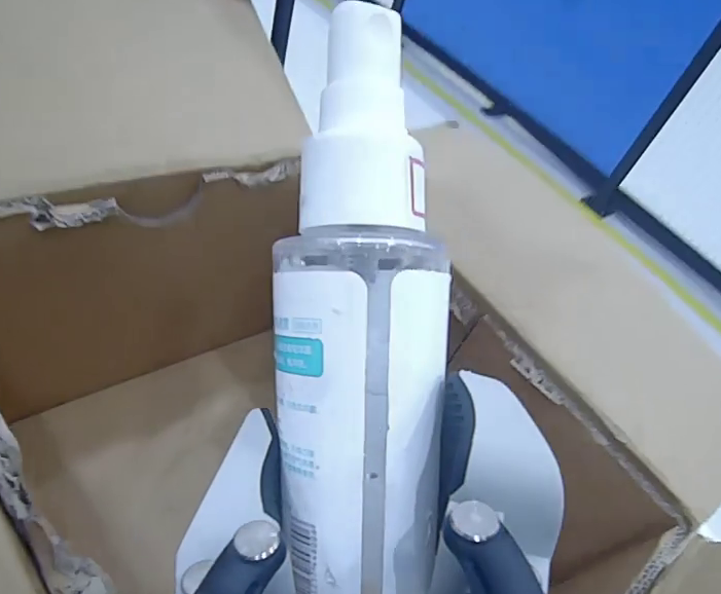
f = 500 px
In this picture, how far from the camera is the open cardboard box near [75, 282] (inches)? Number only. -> 11.3
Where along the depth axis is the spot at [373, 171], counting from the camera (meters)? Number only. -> 0.100
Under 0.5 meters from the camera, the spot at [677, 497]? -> yep
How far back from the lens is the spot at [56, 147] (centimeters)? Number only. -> 27.0
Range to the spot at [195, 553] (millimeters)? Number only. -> 82
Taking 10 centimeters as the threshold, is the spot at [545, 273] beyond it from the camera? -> yep
